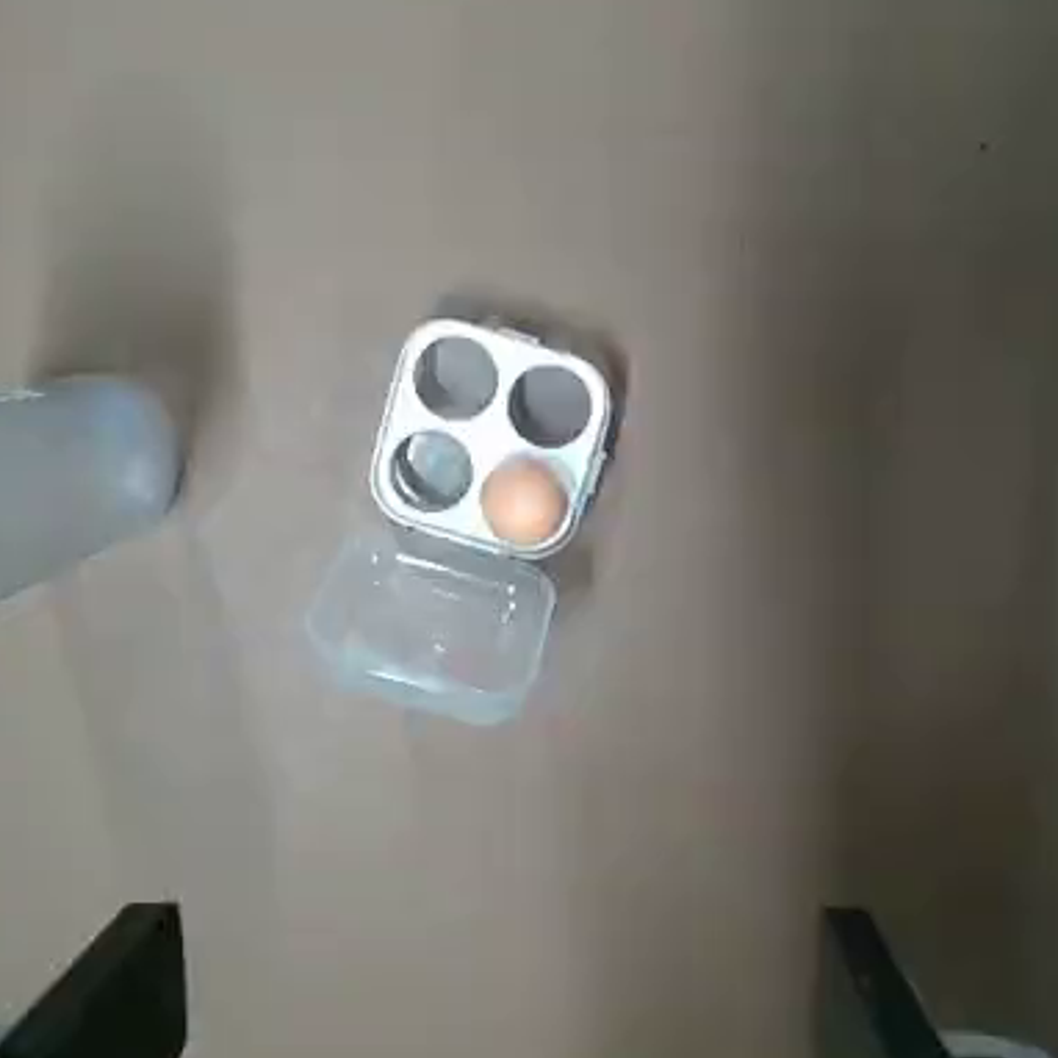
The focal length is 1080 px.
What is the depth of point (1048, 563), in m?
0.559
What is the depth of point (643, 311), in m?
0.535
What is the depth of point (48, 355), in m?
0.547
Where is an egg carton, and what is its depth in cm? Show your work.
Pixel: (483, 394)
Edge pixels: (387, 409), (602, 470)
Span in pixels = √((602 - 387)² + (470 - 409)²) = 223 px
Real span ≈ 10.9 cm
Depth = focal length · real span / span in pixels = 1080 · 10.9 / 223 = 52.8 cm
